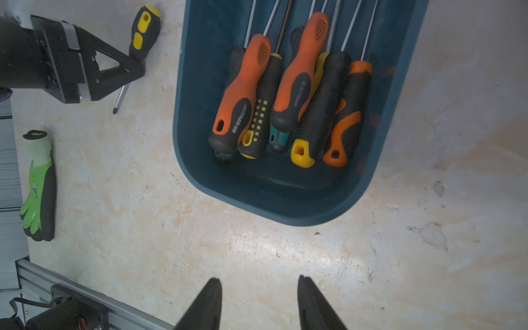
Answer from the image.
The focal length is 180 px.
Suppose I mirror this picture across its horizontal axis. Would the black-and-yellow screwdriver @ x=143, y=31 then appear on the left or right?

left

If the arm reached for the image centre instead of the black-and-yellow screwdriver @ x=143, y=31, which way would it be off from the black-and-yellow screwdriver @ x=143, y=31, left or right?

right

